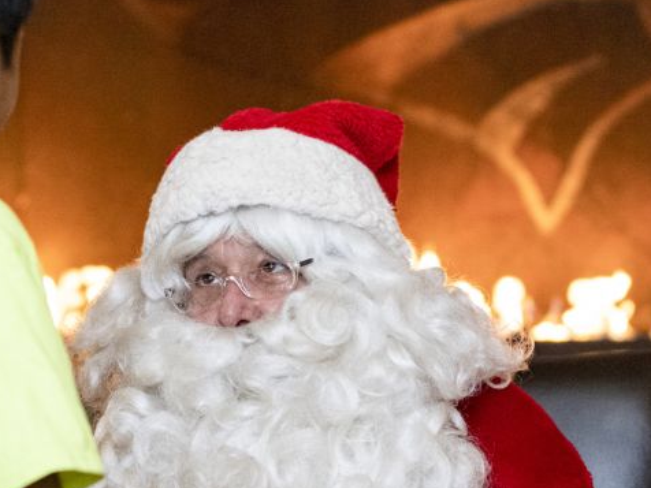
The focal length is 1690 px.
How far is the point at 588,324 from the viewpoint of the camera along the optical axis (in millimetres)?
5002

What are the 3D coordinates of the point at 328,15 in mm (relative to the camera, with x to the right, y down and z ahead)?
(10, -684, 5061)

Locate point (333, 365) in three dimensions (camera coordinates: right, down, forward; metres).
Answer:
(0.01, 0.13, 1.84)

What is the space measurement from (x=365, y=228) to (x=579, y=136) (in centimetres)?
325

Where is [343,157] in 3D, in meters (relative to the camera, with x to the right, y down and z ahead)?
(0.02, -0.10, 1.92)

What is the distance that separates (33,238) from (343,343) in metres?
3.29

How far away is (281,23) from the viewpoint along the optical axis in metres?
5.06

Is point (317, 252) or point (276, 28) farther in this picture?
point (276, 28)

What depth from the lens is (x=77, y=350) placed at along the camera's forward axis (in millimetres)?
1987

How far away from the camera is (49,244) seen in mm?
5023

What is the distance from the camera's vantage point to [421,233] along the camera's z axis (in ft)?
16.7

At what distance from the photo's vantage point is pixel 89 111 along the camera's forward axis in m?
5.05

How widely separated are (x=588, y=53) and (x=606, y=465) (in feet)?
10.3

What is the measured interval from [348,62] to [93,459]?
13.2 feet

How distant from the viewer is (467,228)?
16.6 feet

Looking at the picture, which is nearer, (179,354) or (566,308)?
(179,354)

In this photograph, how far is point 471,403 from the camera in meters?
1.91

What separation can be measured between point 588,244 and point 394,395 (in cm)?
327

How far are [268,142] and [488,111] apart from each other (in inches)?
128

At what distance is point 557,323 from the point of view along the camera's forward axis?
5.01 metres
